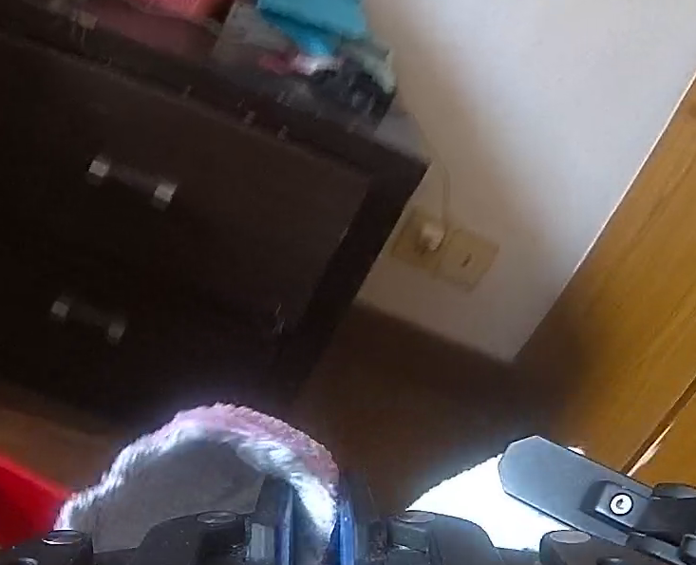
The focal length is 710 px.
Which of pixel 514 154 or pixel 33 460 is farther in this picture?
pixel 514 154

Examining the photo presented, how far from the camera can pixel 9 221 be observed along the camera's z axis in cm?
70.0

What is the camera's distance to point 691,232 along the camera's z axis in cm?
92.8

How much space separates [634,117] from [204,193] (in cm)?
74.7

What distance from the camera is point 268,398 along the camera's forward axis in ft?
2.702

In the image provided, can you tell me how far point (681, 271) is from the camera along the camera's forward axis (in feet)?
3.019

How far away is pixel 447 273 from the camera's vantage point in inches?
47.48

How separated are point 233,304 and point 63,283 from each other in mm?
193

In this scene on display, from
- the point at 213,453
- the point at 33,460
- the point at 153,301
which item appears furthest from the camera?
the point at 153,301

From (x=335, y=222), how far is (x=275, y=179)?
0.074 metres

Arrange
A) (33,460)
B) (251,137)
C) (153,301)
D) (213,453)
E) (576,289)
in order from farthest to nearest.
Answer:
(576,289) > (153,301) > (251,137) > (33,460) > (213,453)

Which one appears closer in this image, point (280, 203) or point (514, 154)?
point (280, 203)

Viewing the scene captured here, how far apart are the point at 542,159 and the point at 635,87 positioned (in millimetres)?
199

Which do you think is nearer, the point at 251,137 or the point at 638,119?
the point at 251,137

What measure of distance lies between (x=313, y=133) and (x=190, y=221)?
15.4 centimetres

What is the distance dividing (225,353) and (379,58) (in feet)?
1.482

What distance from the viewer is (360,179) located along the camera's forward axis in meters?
0.695

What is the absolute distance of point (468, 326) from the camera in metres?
1.257

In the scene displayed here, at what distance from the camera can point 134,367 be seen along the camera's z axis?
0.798 metres

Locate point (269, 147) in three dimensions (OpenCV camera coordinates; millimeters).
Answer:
(-75, -131, 675)

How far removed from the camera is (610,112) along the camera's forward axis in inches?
42.42

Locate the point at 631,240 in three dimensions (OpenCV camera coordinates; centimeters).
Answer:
(44.9, -7.0, 106.1)

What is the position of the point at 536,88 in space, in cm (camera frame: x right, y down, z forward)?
(29.7, -30.6, 106.2)
